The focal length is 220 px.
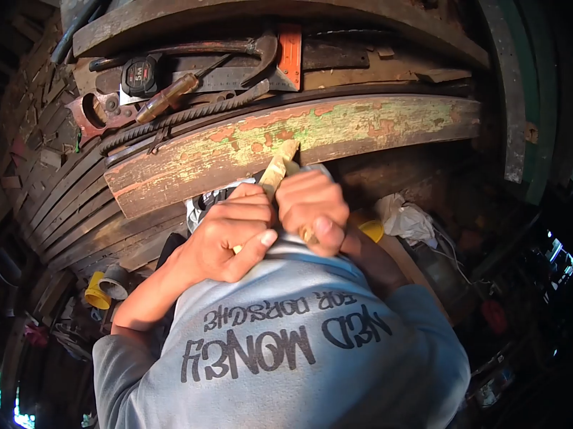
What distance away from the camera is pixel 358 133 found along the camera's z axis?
1.206ft

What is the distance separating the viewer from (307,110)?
0.326 meters

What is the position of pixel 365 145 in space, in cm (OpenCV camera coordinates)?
(15.0, -13.1, 38.5)

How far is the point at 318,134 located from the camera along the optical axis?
355 millimetres

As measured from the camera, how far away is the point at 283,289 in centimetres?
19.7

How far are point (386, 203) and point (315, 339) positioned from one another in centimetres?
157.7

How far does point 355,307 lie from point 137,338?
30.2 centimetres

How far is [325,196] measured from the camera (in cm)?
20.1

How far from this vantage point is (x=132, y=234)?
1.352 metres

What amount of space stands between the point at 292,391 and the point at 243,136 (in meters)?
0.333

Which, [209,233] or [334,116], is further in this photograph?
[334,116]

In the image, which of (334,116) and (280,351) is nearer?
(280,351)

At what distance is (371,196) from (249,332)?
1.529m

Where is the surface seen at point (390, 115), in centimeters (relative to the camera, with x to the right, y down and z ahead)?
(19.8, -18.9, 35.6)

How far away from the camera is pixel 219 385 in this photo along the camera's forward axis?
0.121 m

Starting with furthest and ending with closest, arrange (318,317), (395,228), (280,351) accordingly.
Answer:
(395,228) > (318,317) > (280,351)

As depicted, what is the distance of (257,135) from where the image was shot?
1.089 feet

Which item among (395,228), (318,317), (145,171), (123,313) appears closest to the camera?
(318,317)

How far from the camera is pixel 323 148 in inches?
14.61

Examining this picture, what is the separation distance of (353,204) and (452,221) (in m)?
1.099

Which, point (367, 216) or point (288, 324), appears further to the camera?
point (367, 216)

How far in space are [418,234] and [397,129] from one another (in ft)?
4.234

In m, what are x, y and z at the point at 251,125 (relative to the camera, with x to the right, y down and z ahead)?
(-0.053, -0.138, 0.320)
